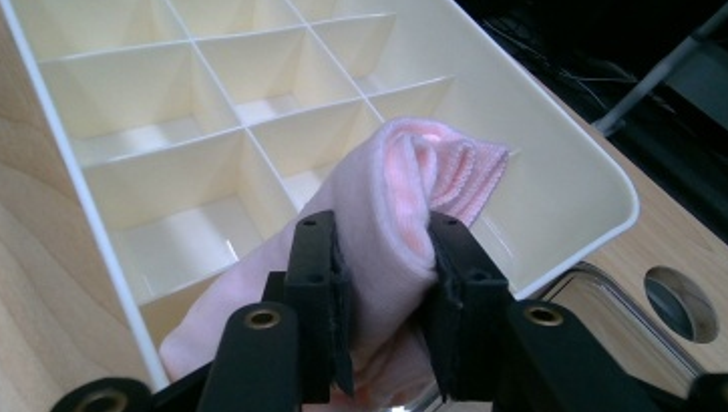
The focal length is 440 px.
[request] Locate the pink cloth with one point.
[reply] (397, 240)
